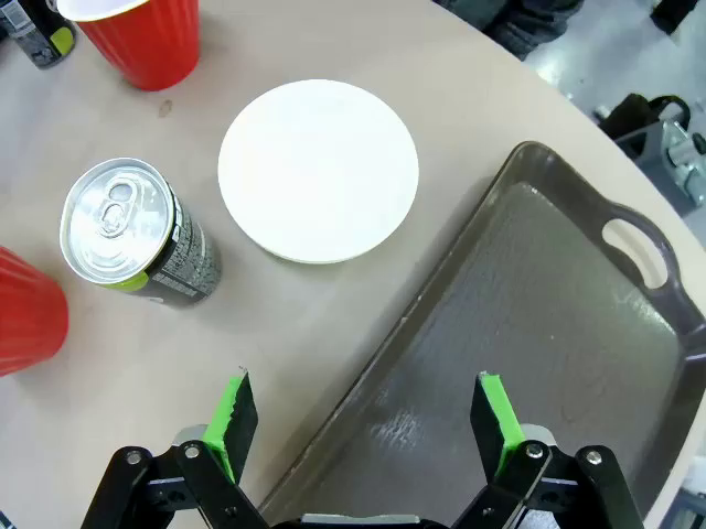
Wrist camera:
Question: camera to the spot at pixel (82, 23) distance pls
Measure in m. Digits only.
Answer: 0.155

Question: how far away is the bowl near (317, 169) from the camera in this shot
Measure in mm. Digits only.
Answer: 222

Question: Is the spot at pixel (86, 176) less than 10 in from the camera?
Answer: yes

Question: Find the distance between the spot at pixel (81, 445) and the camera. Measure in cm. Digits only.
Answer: 21.4

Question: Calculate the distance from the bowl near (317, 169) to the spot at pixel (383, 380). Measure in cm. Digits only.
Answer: 13.5

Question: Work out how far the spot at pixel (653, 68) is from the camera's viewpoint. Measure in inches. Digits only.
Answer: 44.3

